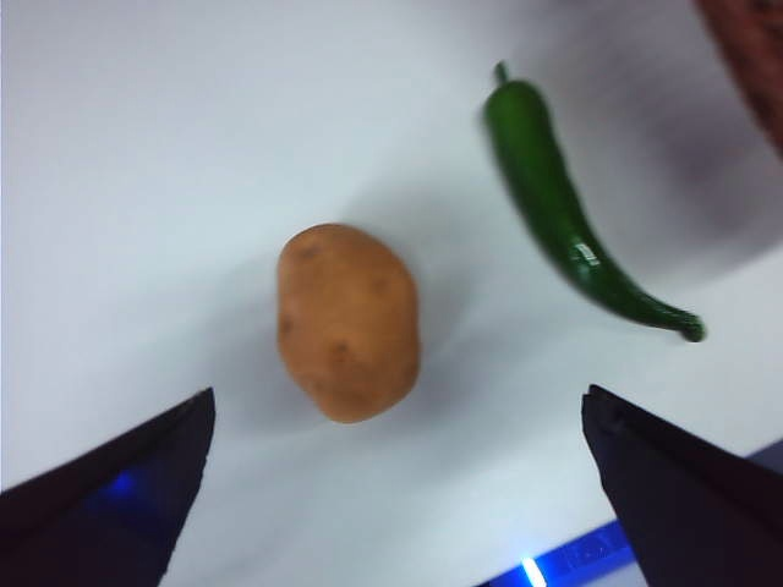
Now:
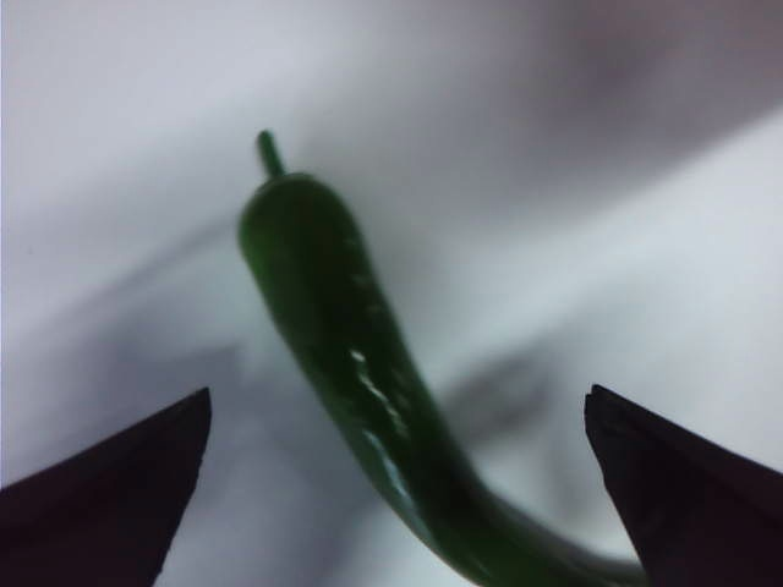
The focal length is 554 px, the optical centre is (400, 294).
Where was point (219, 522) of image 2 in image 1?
[459, 273]
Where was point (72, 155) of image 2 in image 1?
[397, 79]
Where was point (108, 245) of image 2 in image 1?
[412, 126]
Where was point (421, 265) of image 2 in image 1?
[583, 155]
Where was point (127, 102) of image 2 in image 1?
[428, 54]
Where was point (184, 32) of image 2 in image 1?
[461, 21]
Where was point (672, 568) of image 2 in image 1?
on the gripper
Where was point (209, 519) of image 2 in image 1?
[454, 270]
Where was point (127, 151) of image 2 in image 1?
[426, 79]
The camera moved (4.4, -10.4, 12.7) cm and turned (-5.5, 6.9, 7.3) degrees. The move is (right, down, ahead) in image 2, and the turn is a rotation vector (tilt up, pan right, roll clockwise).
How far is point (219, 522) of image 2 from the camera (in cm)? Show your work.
Match in image 1: (459, 273)
Lens distortion: small
Corrected for the turn = (459, 273) rotated by (5.5, -6.9, -7.3) degrees = (386, 217)
Shift in y = 217 - 522 = -305 px
Pixels from centre = 217 - 294 = -77 px
Depth = (focal length * move down - pixels from centre * move ahead) / shift = (554 * (-10.4) - (-77) * 12.7) / (-305) = (-5761.6 - (-977.9)) / (-305) = -4783.7 / (-305) = 15.7 cm
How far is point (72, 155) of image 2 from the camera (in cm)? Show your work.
Match in image 1: (397, 79)
Lens distortion: small
Corrected for the turn = (397, 79) rotated by (5.5, -6.9, -7.3) degrees = (296, 19)
Shift in x = 296 - 72 = 224 px
Pixels from centre = 296 - 400 = -104 px
Depth = (focal length * move right - pixels from centre * move ahead) / shift = (554 * 4.4 - (-104) * 12.7) / 224 = (2437.6 - (-1320.8)) / 224 = 3758.4 / 224 = 16.8 cm
